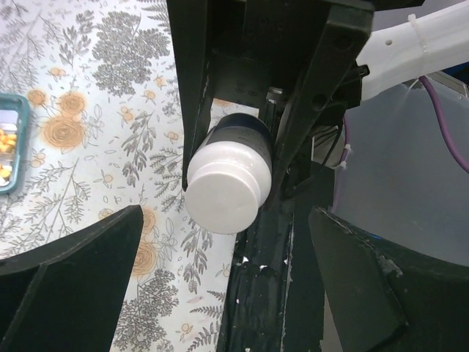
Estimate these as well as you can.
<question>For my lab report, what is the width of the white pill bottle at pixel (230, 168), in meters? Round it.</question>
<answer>0.05</answer>
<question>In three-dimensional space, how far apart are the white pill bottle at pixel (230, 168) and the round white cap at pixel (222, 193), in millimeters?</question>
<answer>14</answer>
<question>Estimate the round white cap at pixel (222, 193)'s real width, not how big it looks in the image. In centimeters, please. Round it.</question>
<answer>4</answer>
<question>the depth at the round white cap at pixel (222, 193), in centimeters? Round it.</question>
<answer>14</answer>
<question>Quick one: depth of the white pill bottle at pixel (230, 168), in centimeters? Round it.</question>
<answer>14</answer>
